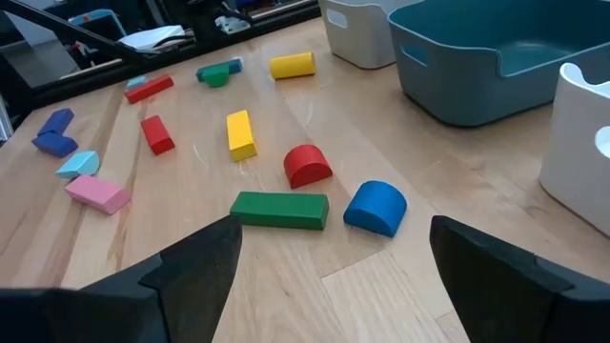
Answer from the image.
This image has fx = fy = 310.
Measured from the camera, the closer of point (x=4, y=73) and point (x=461, y=164) is point (x=461, y=164).
Point (x=322, y=150) is at a depth of 29.7 cm.
Going straight from point (x=4, y=73) to point (x=461, y=164) covers 71.8 cm.
Comparing point (x=306, y=237) with point (x=277, y=142), the nearer to the camera is point (x=306, y=237).
